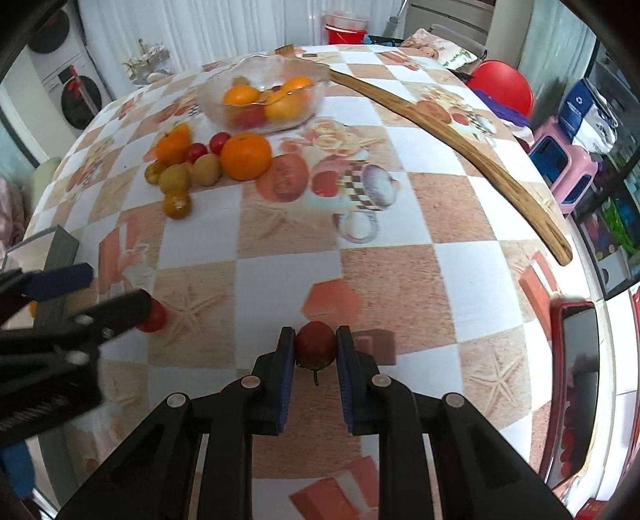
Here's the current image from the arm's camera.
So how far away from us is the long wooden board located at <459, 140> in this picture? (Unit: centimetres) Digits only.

18.2

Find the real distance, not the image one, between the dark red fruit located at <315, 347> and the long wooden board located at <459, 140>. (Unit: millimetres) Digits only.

227

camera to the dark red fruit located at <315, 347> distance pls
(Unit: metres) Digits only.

0.110

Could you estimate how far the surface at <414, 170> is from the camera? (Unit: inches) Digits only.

6.9

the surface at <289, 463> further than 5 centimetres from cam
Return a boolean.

true

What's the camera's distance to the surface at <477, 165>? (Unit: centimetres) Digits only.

17.6

